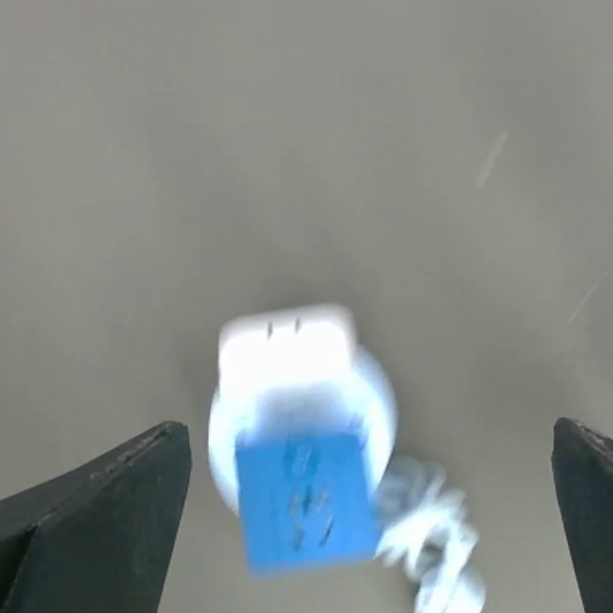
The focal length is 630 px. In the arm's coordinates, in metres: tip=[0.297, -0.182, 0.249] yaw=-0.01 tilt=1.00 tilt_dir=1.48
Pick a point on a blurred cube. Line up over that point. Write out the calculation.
Blurred cube: at (305, 496)
Spot straight below the gripper: (336, 435)
Error right in the picture ≈ -0.014 m
Error up in the picture ≈ -0.027 m
Picture right, in the arm's axes = (cos(yaw), sin(yaw)) = (cos(-0.01), sin(-0.01)) = (1.000, -0.010)
Picture up, in the arm's axes = (-sin(yaw), cos(yaw)) = (0.010, 1.000)
Move = error right · picture right + error up · picture up = -0.014 · (1.000, -0.010) + (-0.027) · (0.010, 1.000) = (-0.014, -0.027) m
Target = tip + move = (0.297, -0.182) + (-0.014, -0.027) = (0.283, -0.209) m
Distance to move = √((-0.014)² + (-0.027)²) = 0.030 m
Already lined up (within 0.02 m)? 0.030 ≥ 0.02, so no
